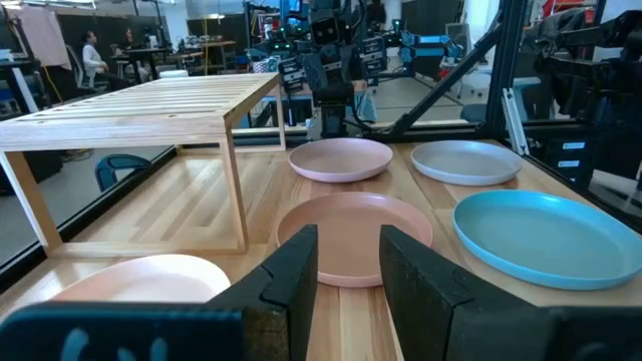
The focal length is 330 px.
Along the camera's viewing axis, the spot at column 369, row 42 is 55.4 cm out.
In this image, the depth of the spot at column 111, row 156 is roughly 62.5 cm.
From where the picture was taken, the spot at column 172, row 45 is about 460.3 cm away.
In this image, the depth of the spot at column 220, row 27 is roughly 458.1 cm.
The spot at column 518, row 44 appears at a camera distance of 66.6 cm.
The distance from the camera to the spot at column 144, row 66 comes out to 459.4 cm.
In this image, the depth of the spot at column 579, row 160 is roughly 74.4 cm.
